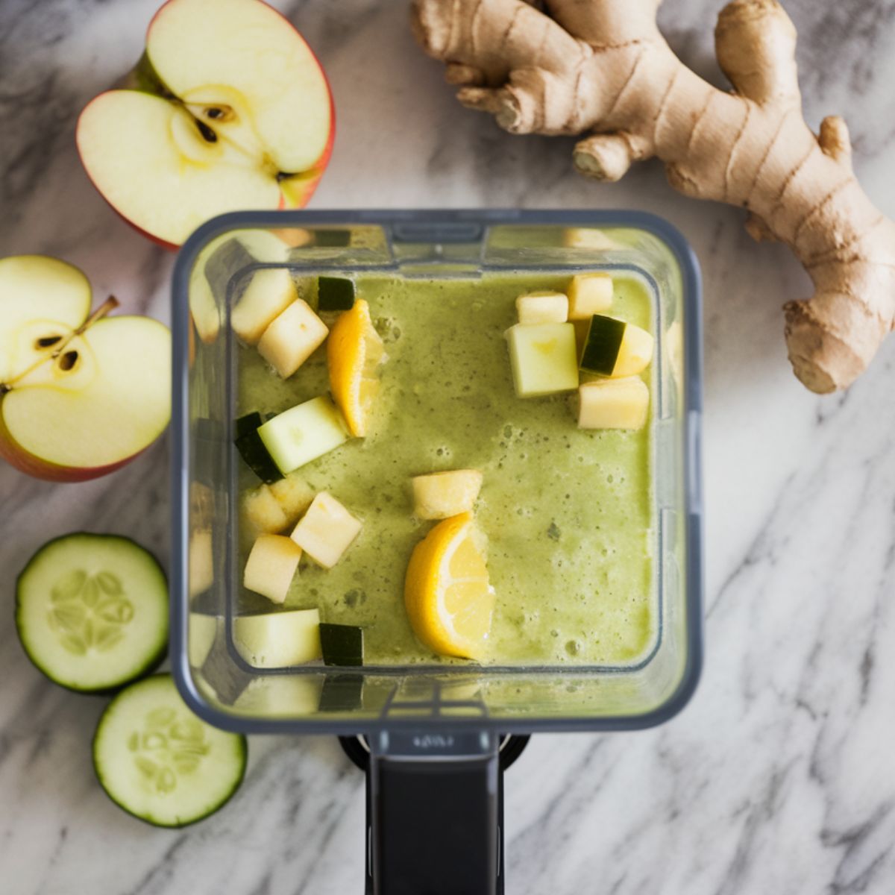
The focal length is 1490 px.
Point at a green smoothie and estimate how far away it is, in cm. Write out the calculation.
Pixel: (524, 493)
Edges: (359, 278), (635, 658)
Apparent size = sqrt((635 - 359)**2 + (658 - 278)**2) = 470 px
Physical size ~ 13.9 cm
Depth = focal length * physical size / apparent size = 1490 * 13.9 / 470 = 44.1 cm
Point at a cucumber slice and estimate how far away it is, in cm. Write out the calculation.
Pixel: (92, 611)
Edges: (60, 538), (124, 683)
Apparent size = sqrt((124 - 60)**2 + (683 - 538)**2) = 158 px
Physical size ~ 4.9 cm
Depth = focal length * physical size / apparent size = 1490 * 4.9 / 158 = 46.2 cm
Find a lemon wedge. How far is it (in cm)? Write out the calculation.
Pixel: (450, 590)
Edges: (444, 520), (456, 654)
Apparent size = sqrt((456 - 444)**2 + (654 - 520)**2) = 135 px
Physical size ~ 3.9 cm
Depth = focal length * physical size / apparent size = 1490 * 3.9 / 135 = 43.0 cm
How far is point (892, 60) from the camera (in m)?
0.48
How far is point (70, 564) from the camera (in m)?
0.47
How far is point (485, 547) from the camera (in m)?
0.44
